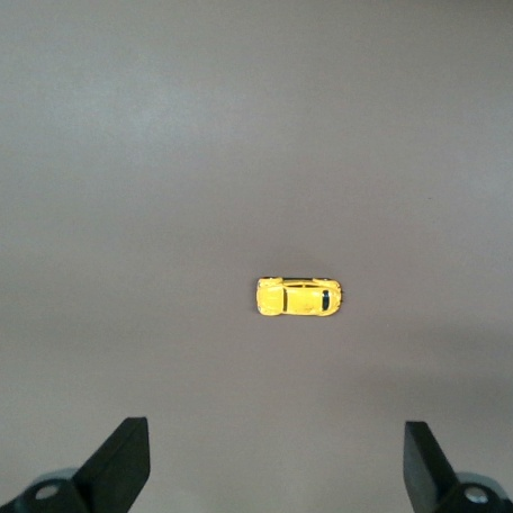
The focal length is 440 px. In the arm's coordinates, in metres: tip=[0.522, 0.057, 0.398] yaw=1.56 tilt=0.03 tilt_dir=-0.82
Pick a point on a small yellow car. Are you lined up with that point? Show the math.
Small yellow car: pixel (298, 296)
Spot straight below the gripper: (304, 275)
Error right in the picture ≈ -0.007 m
Error up in the picture ≈ -0.020 m
Picture right, in the arm's axes = (cos(yaw), sin(yaw)) = (cos(1.56), sin(1.56)) = (0.011, 1.000)
Picture up, in the arm's axes = (-sin(yaw), cos(yaw)) = (-1.000, 0.011)
Move = error right × picture right + error up × picture up = -0.007 × (0.011, 1.000) + (-0.020) × (-1.000, 0.011) = (0.020, -0.007) m
Target = tip + move = (0.522, 0.057) + (0.020, -0.007) = (0.542, 0.050) m
Length of the move = √(0.020² + (-0.007)²) = 0.021 m
Lined up (within 0.02 m)? 0.021 ≥ 0.02, so no
